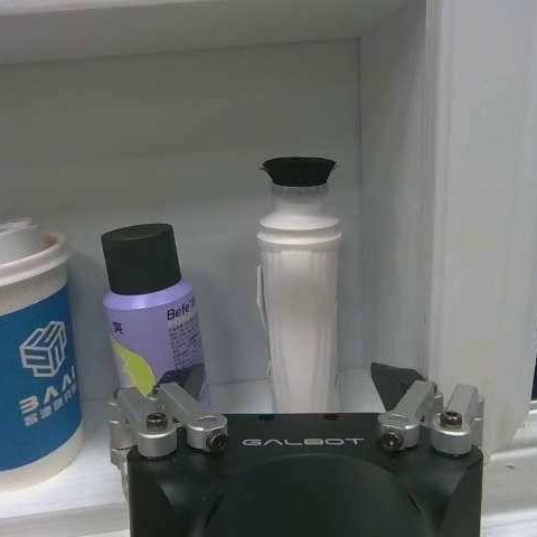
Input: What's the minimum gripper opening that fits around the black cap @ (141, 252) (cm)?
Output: 3.3
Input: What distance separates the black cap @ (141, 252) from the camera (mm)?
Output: 203
